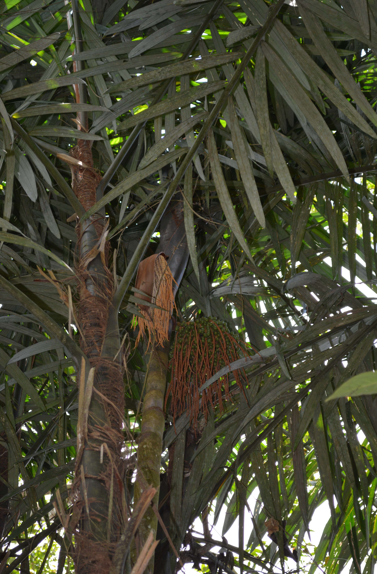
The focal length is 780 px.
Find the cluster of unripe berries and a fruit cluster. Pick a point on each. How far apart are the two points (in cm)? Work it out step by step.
Cluster of unripe berries: pixel (204, 334), depth ≈ 335.4 cm
Fruit cluster: pixel (201, 365), depth ≈ 328.6 cm
Difference in the image plane ≈ 12.6 cm
Depth difference = 335.4 - 328.6 = 6.8 cm
Total distance = √(difference in the image plane² + depth difference²) = √(12.6² + 6.8²) = 14.3 cm
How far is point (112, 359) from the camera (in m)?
2.545
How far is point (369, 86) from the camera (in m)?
3.780
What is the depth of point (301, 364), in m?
3.151
